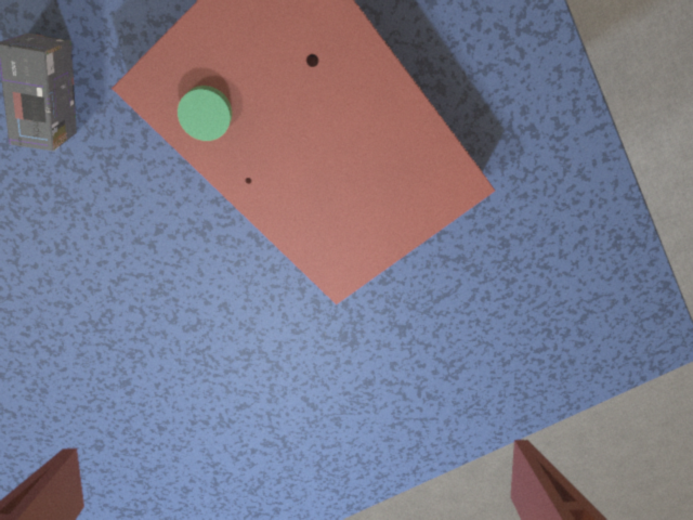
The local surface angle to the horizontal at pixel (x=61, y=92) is 90°.
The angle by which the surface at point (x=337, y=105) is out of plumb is 90°.
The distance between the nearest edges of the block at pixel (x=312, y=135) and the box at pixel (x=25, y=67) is 4 cm.
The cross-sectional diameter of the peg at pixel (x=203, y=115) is 3 cm.
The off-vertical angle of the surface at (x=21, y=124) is 90°.
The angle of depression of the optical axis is 60°.
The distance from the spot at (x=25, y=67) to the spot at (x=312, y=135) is 17 cm.
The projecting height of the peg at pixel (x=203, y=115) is 1 cm.
